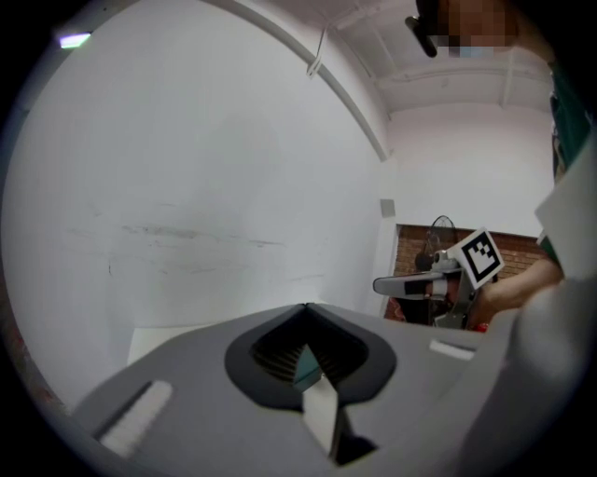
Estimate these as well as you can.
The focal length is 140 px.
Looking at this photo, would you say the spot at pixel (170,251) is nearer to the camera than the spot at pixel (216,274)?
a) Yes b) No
a
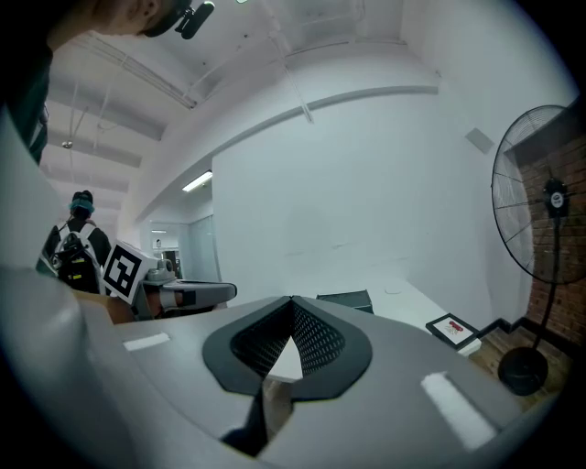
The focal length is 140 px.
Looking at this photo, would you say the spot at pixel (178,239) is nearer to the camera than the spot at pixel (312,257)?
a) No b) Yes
a
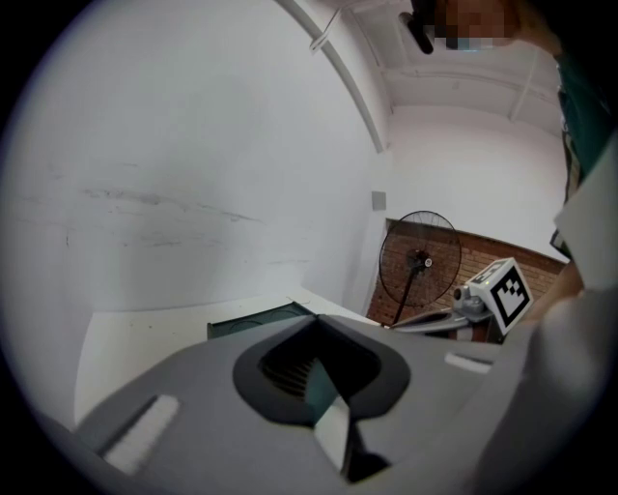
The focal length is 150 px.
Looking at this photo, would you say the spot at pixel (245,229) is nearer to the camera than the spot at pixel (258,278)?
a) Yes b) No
a
